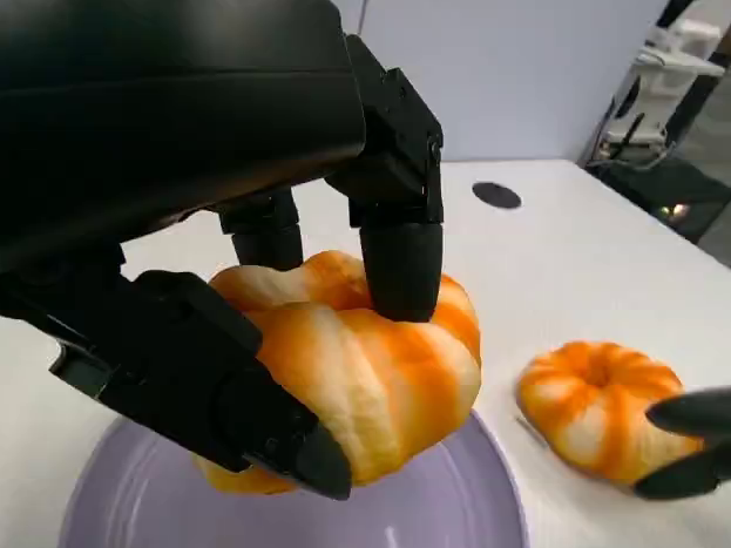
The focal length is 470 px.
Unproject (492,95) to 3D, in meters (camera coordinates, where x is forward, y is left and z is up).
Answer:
(0.483, -0.133, 0.188)

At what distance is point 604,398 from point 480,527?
104 mm

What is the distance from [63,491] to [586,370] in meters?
0.293

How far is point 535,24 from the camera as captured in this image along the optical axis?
43.9 centimetres

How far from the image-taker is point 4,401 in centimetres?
24.4

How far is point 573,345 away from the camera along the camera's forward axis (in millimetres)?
309

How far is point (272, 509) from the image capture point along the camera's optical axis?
219 mm

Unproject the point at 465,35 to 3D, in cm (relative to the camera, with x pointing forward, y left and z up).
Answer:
(42.6, -9.3, 22.3)

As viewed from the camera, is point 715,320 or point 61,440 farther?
point 715,320

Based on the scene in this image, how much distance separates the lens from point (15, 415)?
23.9cm

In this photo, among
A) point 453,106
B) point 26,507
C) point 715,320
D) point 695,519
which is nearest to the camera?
point 26,507

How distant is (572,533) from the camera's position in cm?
23.7

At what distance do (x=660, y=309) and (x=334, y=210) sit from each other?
30.0 centimetres

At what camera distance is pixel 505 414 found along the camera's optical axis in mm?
286

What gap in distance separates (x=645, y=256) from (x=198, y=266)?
1.372 feet

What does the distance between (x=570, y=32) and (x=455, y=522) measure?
463mm

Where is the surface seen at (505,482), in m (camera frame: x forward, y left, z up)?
(0.222, -0.068, -0.102)

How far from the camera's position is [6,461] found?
221mm

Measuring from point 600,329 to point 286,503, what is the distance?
27.1 cm

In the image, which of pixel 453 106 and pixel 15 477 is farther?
pixel 453 106

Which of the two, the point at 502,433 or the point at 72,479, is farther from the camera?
the point at 502,433

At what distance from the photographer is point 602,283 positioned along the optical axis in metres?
0.408

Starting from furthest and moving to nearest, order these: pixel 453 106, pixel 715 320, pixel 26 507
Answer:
pixel 453 106 → pixel 715 320 → pixel 26 507
